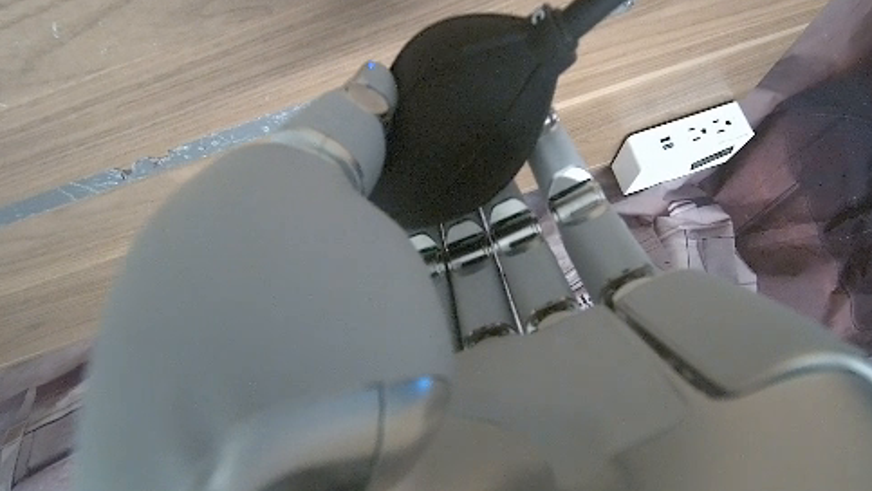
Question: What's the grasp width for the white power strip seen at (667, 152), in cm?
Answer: Probably around 6.7 cm.

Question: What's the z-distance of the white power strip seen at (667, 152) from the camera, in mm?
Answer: Depth: 472 mm.

